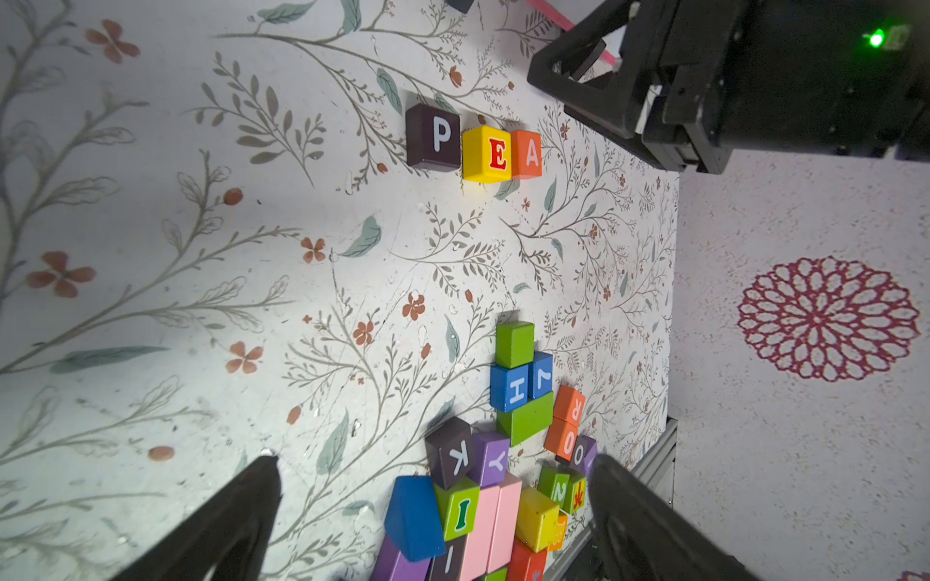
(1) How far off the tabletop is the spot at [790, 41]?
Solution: 155mm
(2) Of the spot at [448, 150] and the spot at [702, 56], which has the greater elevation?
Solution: the spot at [702, 56]
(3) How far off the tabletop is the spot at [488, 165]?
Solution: 20mm
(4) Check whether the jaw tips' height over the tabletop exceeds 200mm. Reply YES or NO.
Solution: NO
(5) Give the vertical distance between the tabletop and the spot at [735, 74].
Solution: 139mm
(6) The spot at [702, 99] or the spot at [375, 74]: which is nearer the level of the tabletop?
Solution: the spot at [375, 74]
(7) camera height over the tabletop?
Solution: 169mm
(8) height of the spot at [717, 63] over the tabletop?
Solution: 136mm
